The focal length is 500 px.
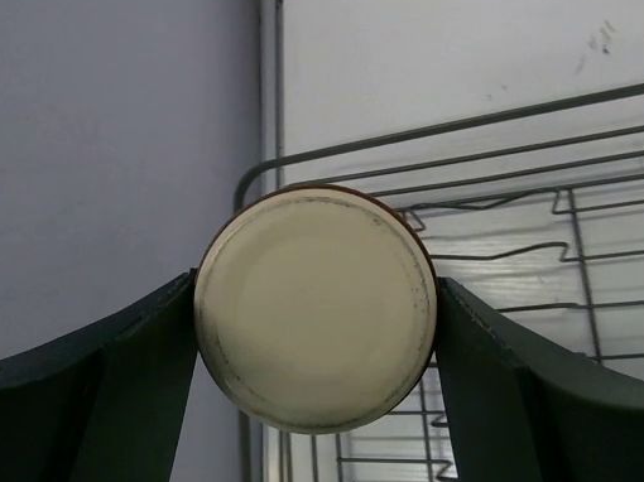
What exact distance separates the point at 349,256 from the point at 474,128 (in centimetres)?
26.6

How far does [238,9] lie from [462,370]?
42.2cm

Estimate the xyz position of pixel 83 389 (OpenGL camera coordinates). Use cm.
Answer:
(-3.8, -2.4, -8.1)

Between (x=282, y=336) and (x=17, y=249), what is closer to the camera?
(x=282, y=336)

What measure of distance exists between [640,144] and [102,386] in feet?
1.146

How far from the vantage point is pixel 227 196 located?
408 mm

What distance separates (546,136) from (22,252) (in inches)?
12.80

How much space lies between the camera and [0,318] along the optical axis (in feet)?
0.739

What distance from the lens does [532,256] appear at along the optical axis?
330mm

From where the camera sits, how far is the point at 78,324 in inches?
10.41

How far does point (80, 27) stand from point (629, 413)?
316mm

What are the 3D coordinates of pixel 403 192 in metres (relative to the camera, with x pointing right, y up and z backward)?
(0.061, 0.036, -0.365)

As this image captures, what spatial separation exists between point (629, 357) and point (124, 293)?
310 millimetres

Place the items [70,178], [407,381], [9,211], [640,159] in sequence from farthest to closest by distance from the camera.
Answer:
[640,159]
[70,178]
[9,211]
[407,381]

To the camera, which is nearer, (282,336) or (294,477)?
(282,336)

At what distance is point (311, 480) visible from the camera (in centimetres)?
36.4

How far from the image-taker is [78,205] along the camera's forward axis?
270 mm

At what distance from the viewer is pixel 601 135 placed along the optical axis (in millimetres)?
324

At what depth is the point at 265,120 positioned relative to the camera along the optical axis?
433 millimetres

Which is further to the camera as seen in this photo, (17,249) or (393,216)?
(17,249)

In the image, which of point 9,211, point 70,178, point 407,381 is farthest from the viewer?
point 70,178

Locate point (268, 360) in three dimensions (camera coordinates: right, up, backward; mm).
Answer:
(-14, -31, -131)

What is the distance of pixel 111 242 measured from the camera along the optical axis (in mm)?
290
